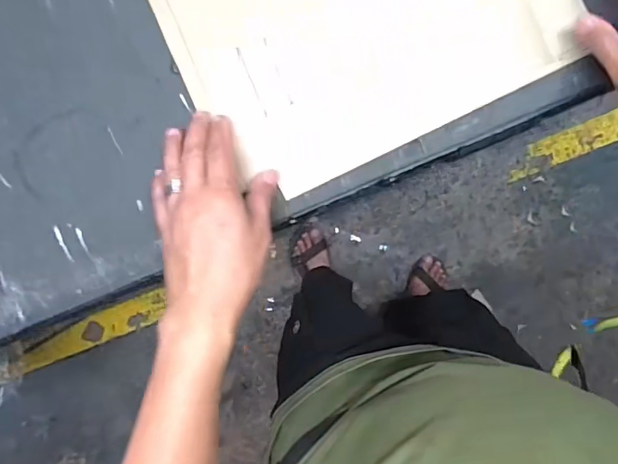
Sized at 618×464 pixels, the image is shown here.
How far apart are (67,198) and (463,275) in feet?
3.572

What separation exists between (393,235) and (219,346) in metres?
1.001

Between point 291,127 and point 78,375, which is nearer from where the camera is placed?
point 291,127

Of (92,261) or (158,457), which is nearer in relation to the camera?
(158,457)

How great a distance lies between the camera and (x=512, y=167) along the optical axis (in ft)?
4.221

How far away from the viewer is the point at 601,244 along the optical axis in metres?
1.280

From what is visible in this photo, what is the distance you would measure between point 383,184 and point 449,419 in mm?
225

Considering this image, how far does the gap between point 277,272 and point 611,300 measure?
37.15 inches

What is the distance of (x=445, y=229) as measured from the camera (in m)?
1.308

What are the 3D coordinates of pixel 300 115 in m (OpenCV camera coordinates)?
(-0.006, -0.105, 0.439)

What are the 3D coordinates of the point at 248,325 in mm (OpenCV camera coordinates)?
(-156, 255, 1325)

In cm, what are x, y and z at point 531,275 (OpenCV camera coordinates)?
(63.8, 12.6, 131.7)

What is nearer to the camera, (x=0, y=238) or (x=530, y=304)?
(x=0, y=238)

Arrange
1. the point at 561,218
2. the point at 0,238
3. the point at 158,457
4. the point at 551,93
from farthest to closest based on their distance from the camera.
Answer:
the point at 561,218 → the point at 0,238 → the point at 551,93 → the point at 158,457

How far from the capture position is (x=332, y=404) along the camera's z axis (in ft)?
1.560

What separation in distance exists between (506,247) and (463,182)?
22.3 cm

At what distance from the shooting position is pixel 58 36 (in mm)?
466

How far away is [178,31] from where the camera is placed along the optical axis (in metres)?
0.454

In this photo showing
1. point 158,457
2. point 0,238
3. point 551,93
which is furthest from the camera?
point 0,238

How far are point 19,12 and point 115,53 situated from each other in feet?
0.301

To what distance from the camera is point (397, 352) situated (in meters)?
0.501

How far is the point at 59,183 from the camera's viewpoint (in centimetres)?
46.9

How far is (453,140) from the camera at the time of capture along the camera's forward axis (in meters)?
0.439
